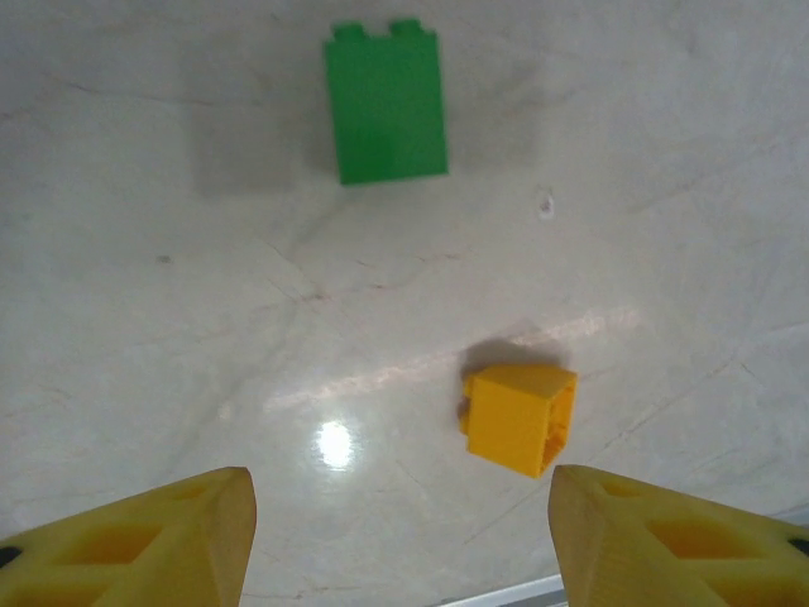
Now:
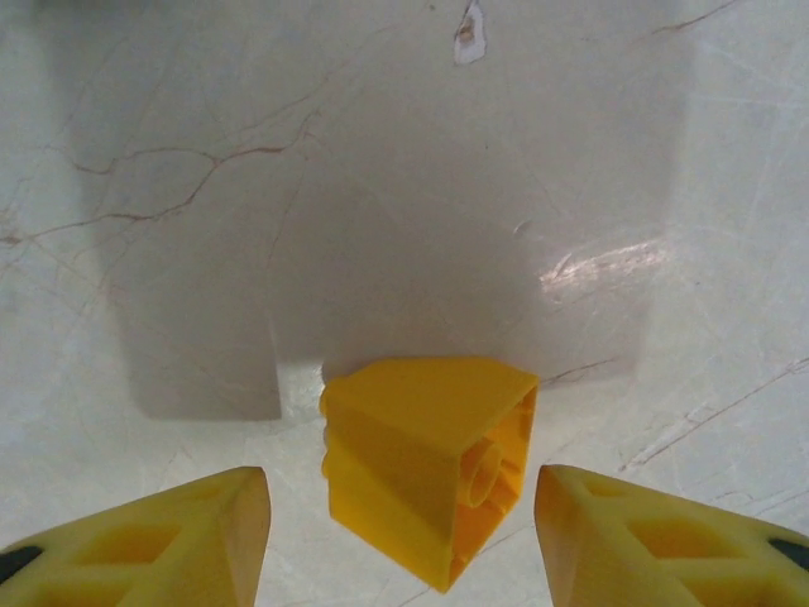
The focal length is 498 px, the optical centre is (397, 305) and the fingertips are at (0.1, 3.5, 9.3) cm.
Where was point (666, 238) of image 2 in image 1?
[638, 303]
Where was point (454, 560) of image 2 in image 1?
[541, 463]
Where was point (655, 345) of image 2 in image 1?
[636, 361]
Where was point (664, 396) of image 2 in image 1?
[641, 390]
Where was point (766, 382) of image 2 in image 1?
[697, 383]
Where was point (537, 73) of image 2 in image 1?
[577, 225]
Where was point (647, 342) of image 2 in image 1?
[631, 358]
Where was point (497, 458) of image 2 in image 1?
[555, 419]
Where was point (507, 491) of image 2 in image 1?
[559, 440]
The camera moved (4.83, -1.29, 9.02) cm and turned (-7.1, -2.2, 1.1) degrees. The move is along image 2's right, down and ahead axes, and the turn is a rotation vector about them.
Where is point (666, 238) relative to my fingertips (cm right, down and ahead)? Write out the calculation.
Match in image 1: (638, 303)
Lens distortion: small
Without the rotation = (638, 303) rotated by (7.1, 2.2, -1.1) degrees = (664, 235)
Shift in y = 235 − 238 = -3 px, too small to triangulate
Estimated depth ≈ 9.9 cm
Right of the camera = (x − centre x) × depth ÷ focal length = (666 − 397) × 9.9 ÷ 498 = 5.3 cm
Down from the camera = (y − centre y) × depth ÷ focal length = (238 − 305) × 9.9 ÷ 498 = -1.3 cm
From the fingertips = (right, down, depth) − fingertips = (5.3, -1.3, 9.9) − (0.1, 3.5, 9.3) = (5.2, -4.8, 0.6) cm
Would closing now pinch that exact spot? no
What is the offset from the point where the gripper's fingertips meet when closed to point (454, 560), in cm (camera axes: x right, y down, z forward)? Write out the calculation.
Match in image 1: (541, 463)
Lens distortion: small
Without the rotation = (541, 463) rotated by (7.1, 2.2, -1.1) degrees = (560, 396)
Shift in y = 396 − 560 = -164 px
Pixels from centre = 396 − 305 = 91 px
Depth = (focal length × move down − pixels from centre × move ahead) ÷ shift = (498 × (-1.29) − 91 × 9.02) ÷ (-164) = (-642.42 − 820.82) ÷ (-164) = -1463.24 ÷ (-164) = 8.9 cm
Right of the camera = (x − centre x) × depth ÷ focal length = (454 − 397) × 8.9 ÷ 498 = 1.0 cm
Down from the camera = (y − centre y) × depth ÷ focal length = (560 − 305) × 8.9 ÷ 498 = 4.6 cm
From the fingertips = (right, down, depth) − fingertips = (1.0, 4.6, 8.9) − (0.1, 3.5, 9.3) = (0.9, 1.1, -0.4) cm
Would closing now pinch that exact spot? yes
